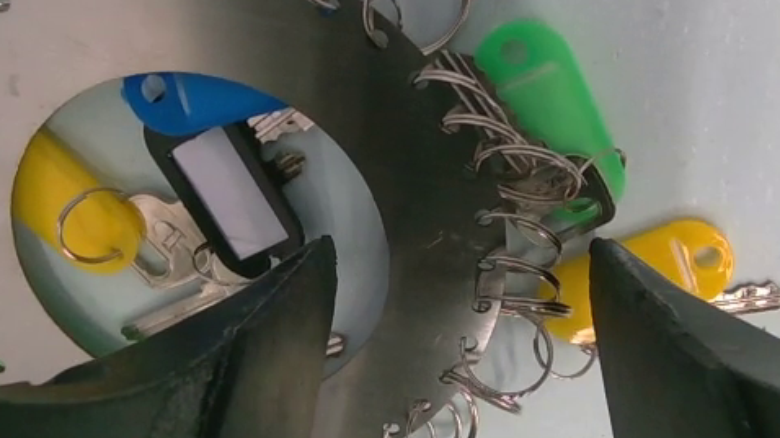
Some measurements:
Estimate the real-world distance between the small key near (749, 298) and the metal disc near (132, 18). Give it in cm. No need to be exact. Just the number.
16
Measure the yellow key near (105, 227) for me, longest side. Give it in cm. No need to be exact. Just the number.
3
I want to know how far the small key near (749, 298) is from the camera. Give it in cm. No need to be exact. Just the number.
16
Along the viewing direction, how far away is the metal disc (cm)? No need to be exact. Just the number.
13
